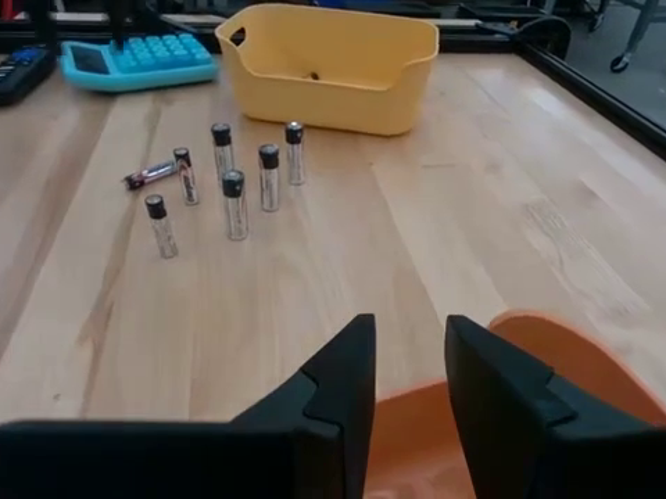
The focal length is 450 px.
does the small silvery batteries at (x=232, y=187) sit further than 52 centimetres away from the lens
No
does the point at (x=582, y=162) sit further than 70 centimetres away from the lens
No
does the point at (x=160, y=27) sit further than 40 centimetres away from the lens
Yes
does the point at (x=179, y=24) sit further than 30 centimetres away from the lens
Yes
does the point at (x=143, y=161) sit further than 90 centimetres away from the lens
No
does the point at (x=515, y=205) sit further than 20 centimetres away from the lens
Yes
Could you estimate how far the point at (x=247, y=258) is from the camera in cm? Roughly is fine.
30 centimetres
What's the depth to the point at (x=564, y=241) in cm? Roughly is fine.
32 centimetres
